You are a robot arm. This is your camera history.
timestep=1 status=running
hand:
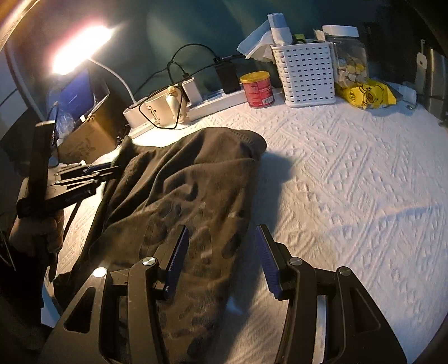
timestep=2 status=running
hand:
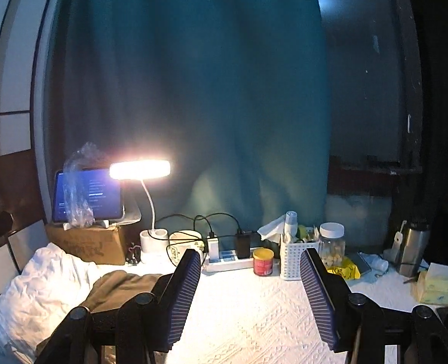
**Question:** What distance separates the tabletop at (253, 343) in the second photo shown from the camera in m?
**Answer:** Approx. 0.372 metres.

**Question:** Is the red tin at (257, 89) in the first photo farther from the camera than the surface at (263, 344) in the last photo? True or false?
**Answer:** False.

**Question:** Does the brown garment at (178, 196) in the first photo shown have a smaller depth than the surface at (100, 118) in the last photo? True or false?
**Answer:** True.

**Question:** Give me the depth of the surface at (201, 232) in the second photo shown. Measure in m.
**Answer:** Approx. 0.706 metres.

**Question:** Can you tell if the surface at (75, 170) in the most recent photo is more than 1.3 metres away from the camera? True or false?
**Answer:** False.

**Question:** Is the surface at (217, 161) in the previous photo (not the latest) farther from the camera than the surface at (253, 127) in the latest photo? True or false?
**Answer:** False.

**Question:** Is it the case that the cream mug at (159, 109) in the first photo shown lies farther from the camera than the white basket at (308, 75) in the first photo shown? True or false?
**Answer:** True.

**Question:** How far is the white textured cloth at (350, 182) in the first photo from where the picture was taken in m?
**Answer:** Approx. 0.143 metres.

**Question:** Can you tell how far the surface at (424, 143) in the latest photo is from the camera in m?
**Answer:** Approx. 0.523 metres.

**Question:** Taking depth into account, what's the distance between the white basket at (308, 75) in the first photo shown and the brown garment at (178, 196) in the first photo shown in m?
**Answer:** Approx. 0.262 metres.

